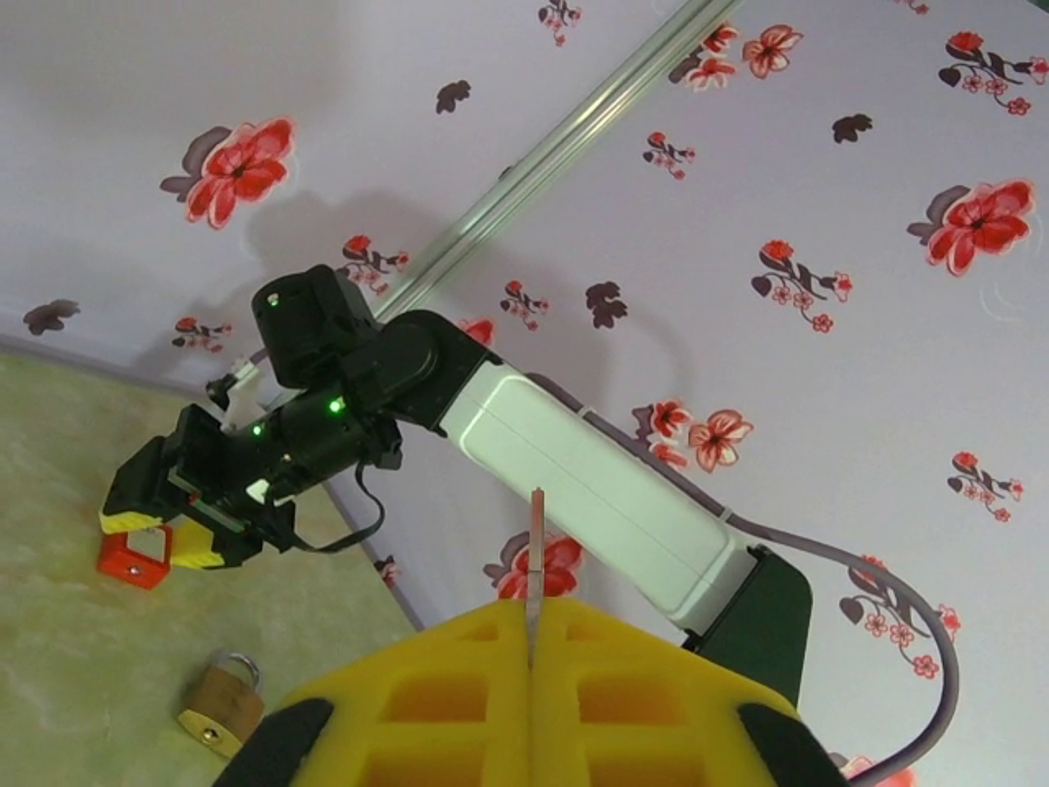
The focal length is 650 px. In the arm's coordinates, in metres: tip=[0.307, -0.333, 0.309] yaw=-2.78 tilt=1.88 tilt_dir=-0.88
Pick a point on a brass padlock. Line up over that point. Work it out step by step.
Brass padlock: pixel (223, 712)
Spot straight below the gripper: below the image
Offset right in the image ≈ 0.004 m
Offset up in the image ≈ 0.281 m
Image right, in the arm's axes = (cos(yaw), sin(yaw)) = (cos(-2.78), sin(-2.78)) = (-0.935, -0.354)
Image up, in the arm's axes = (-sin(yaw), cos(yaw)) = (0.354, -0.935)
Move = offset right · image right + offset up · image up = 0.004 · (-0.935, -0.354) + 0.281 · (0.354, -0.935) = (0.096, -0.264) m
Goal = tip + move = (0.307, -0.333) + (0.096, -0.264) = (0.403, -0.597) m
Distance to move = √(0.096² + (-0.264)²) = 0.281 m
Lined up to begin with (within 0.02 m)? 0.281 ≥ 0.02, so no
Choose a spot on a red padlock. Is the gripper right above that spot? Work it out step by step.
Red padlock: pixel (136, 556)
Spot straight below the gripper: below the image
Offset right in the image ≈ -0.108 m
Offset up in the image ≈ 0.316 m
Image right, in the arm's axes = (cos(yaw), sin(yaw)) = (cos(-2.78), sin(-2.78)) = (-0.935, -0.354)
Image up, in the arm's axes = (-sin(yaw), cos(yaw)) = (0.354, -0.935)
Move = offset right · image right + offset up · image up = -0.108 · (-0.935, -0.354) + 0.316 · (0.354, -0.935) = (0.213, -0.257) m
Goal = tip + move = (0.307, -0.333) + (0.213, -0.257) = (0.520, -0.590) m
Distance to move = √(0.213² + (-0.257)²) = 0.334 m
Lined up (within 0.02 m)? 0.334 ≥ 0.02, so no
